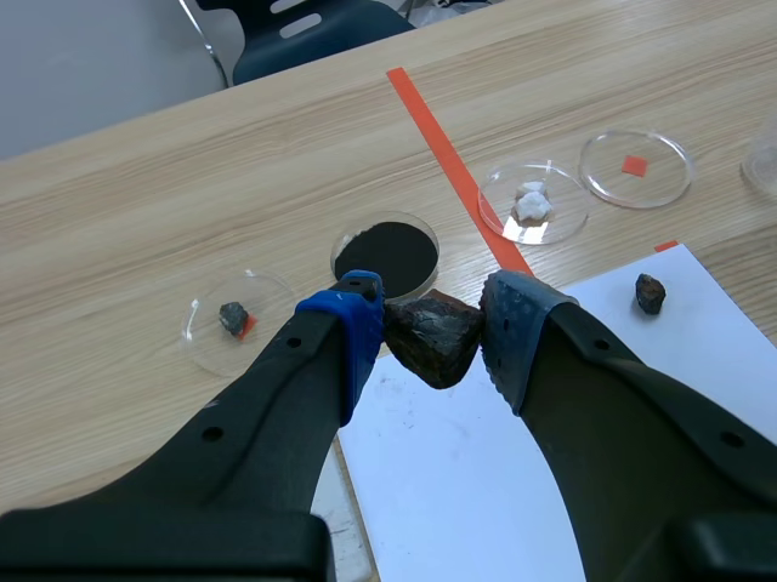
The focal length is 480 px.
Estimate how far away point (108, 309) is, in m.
0.40
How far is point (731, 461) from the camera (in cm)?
6.8
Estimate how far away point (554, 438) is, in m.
0.11
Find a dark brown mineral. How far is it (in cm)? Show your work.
Pixel: (432, 330)
Opposite edges: (411, 370), (446, 294)
Size in pixels = √((446 − 411)² + (370 − 294)²) = 84 px
Real size ≈ 2.6 cm
Depth = focal length × real size ÷ size in pixels = 480 × 2.6 ÷ 84 = 14.9 cm
